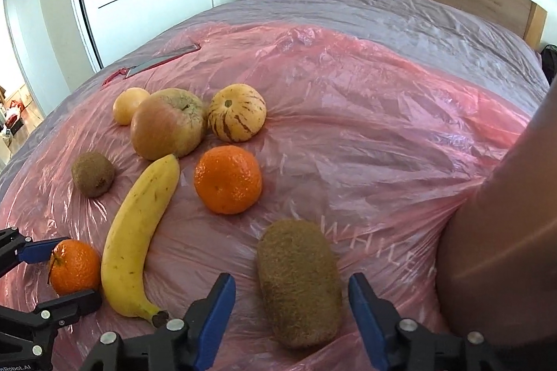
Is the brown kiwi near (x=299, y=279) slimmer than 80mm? Yes
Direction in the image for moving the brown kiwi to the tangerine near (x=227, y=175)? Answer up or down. Up
